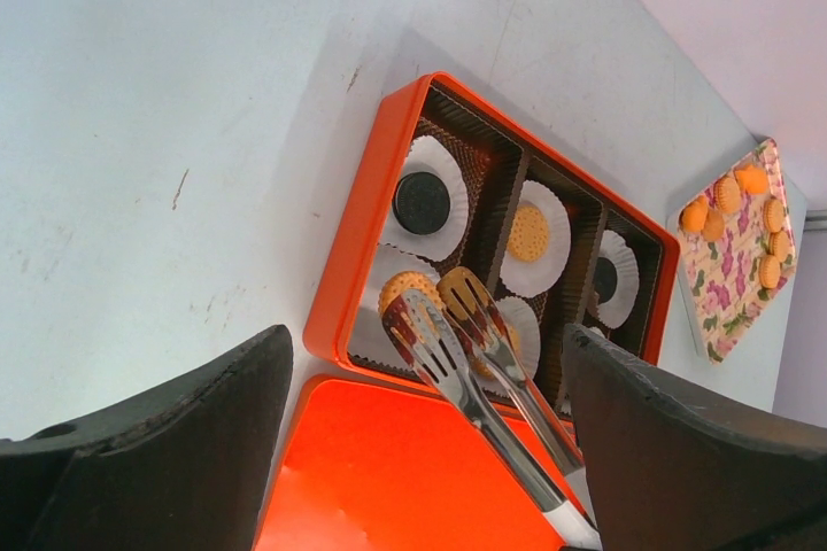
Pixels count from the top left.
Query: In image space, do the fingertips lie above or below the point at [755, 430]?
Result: The fingertips appear above the point at [755, 430] in the camera image.
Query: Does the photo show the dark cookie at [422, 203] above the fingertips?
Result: Yes.
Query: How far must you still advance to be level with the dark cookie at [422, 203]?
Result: 7.4 inches or so.
